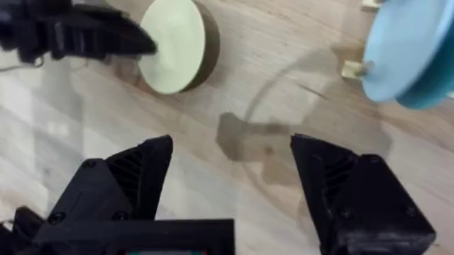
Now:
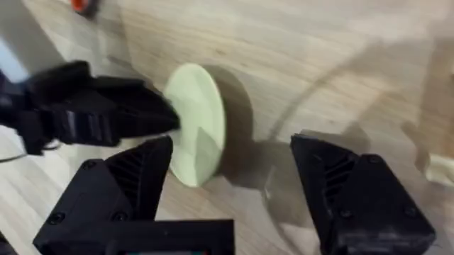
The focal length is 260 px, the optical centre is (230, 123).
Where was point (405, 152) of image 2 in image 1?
[333, 66]
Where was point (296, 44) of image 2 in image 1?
out of view
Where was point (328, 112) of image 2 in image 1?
[284, 38]
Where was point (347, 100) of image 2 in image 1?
[298, 29]
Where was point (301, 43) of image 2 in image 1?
out of view
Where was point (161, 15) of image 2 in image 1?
out of view
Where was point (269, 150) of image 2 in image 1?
[239, 69]
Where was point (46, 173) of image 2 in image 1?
[5, 107]
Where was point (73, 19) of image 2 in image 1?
out of view
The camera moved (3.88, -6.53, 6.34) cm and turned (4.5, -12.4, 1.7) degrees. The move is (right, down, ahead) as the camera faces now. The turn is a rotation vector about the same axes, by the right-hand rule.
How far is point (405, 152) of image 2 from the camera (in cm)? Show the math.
Match in image 1: (333, 66)
Lens distortion: small
With the camera's turn undone = (333, 66) rotated by (-4.5, 12.4, -1.7) degrees = (401, 77)
Disparity in y = 77 - 152 = -75 px
Pixels from centre = 77 - 123 = -46 px
Depth = (focal length * move down - pixels from centre * move ahead) / disparity = (260 * (-6.53) - (-46) * 6.34) / (-75) = (-1697.8 - (-291.64)) / (-75) = -1406.16 / (-75) = 18.7 cm
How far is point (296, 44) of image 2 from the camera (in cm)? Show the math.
Match in image 1: out of view, so can't triangulate
Depth by eye ~ 21.5 cm
